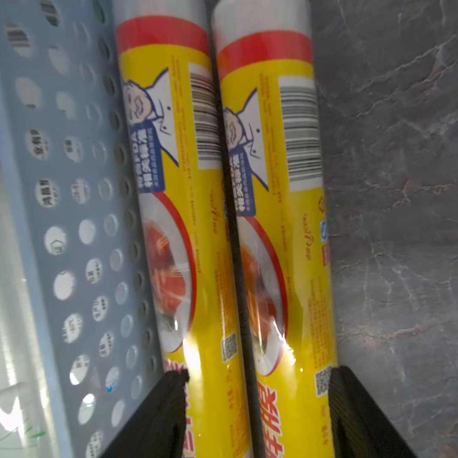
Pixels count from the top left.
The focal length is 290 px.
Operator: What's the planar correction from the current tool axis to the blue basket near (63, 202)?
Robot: 7cm left and 5cm up
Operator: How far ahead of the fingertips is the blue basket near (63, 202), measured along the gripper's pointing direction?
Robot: 3cm
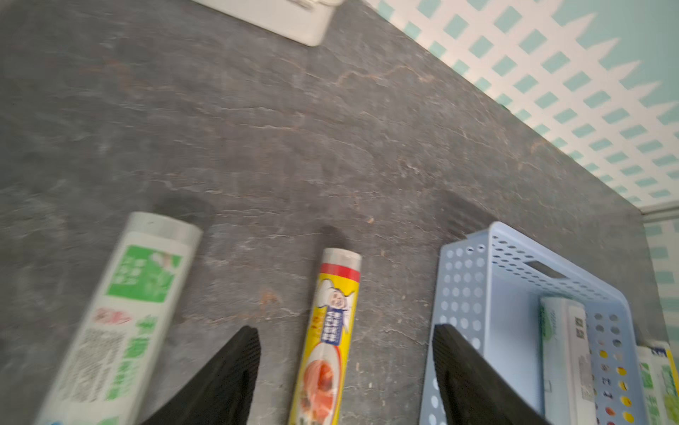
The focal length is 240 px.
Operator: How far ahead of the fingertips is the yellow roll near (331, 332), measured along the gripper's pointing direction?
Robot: 8cm
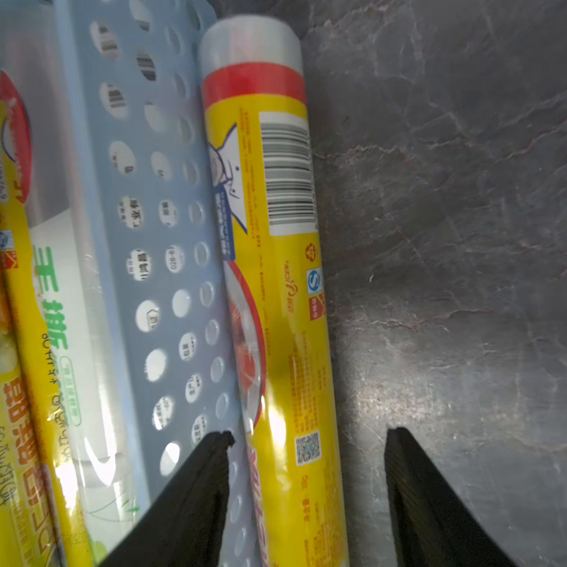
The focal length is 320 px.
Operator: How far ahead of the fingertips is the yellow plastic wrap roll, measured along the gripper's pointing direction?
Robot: 4cm
